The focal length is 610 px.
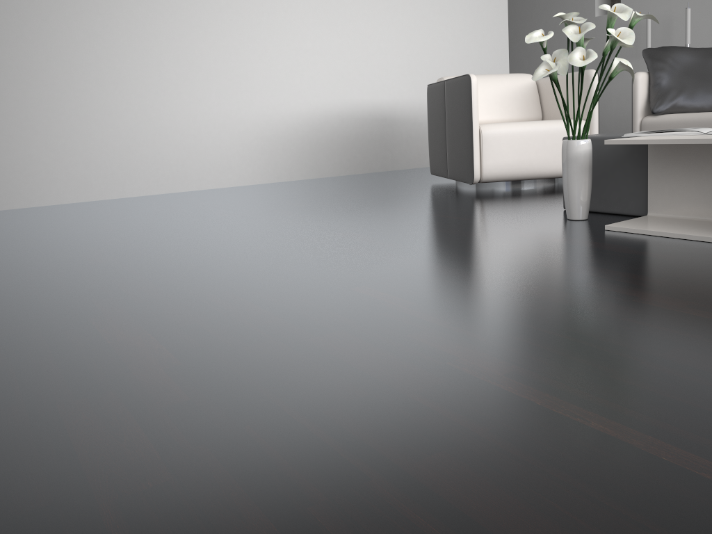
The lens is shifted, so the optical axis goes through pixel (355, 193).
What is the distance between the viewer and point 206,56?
4.41 metres

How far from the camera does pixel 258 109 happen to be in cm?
465

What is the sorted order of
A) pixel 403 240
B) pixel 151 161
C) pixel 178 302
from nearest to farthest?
1. pixel 178 302
2. pixel 403 240
3. pixel 151 161

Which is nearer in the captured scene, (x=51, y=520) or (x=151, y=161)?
(x=51, y=520)

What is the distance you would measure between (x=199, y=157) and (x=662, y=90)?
10.3 feet

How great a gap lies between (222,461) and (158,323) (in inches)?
24.8

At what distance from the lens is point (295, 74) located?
481 cm

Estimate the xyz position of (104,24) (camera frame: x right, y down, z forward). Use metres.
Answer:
(-1.65, -1.11, 4.01)

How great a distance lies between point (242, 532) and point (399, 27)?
200 inches

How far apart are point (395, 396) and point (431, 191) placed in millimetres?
2742

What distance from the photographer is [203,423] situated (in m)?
0.86

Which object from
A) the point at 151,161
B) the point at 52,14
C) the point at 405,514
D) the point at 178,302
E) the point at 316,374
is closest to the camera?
the point at 405,514

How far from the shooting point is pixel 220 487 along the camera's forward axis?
703mm

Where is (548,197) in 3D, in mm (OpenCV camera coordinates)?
(974, 18, 3101)

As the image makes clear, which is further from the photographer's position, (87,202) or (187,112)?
(187,112)

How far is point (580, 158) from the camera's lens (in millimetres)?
2320

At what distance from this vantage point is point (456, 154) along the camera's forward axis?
11.9ft

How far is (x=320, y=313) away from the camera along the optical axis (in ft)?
4.40

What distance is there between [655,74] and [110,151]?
11.7 ft

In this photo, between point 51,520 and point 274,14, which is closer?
point 51,520

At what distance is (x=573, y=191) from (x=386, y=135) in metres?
3.08

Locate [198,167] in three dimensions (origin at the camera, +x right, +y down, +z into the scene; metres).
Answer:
(-1.14, -0.19, 4.42)

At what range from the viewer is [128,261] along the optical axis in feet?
6.59
